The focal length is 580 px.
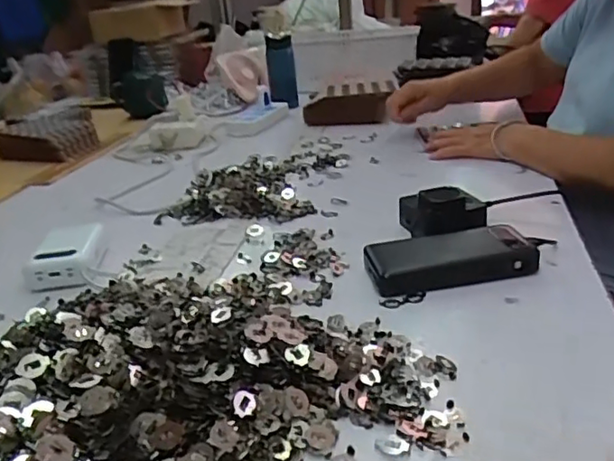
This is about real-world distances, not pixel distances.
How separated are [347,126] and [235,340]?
797 millimetres

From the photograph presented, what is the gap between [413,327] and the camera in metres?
0.487

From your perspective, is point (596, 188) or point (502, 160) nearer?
point (596, 188)

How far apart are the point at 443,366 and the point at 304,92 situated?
1168 mm

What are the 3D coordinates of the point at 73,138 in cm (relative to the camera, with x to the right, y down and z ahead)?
(-45.1, -17.7, 112.7)

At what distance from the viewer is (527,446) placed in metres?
0.362

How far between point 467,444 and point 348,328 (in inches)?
5.91

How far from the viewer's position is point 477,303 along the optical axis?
0.515 metres

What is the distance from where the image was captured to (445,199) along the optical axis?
630 mm

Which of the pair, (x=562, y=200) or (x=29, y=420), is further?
(x=562, y=200)

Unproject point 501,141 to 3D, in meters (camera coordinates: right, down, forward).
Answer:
(0.286, -0.131, 0.857)

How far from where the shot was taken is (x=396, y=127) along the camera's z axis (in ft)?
3.417

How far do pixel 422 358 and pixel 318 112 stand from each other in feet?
2.577

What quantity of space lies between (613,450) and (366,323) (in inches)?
8.09

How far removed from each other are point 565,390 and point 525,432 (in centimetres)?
5.4

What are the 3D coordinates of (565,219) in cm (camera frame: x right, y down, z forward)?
(29.4, -1.3, 66.2)

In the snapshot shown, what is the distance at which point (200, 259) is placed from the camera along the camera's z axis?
0.657 meters

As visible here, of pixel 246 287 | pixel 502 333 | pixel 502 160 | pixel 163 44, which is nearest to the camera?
pixel 502 333

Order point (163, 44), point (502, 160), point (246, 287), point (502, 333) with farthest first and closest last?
point (163, 44) > point (502, 160) > point (246, 287) > point (502, 333)

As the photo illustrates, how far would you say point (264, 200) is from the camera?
793 millimetres

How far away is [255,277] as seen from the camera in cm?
59.3

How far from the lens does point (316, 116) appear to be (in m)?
1.158
